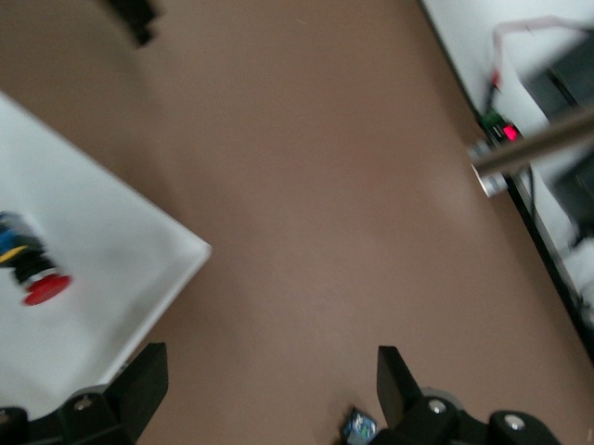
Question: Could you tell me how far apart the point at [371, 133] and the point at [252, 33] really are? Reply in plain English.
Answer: Just about 22.8 centimeters.

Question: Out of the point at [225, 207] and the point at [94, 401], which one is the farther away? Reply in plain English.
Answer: Probably the point at [225, 207].

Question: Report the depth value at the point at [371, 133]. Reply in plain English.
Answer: Close to 53.8 centimeters.

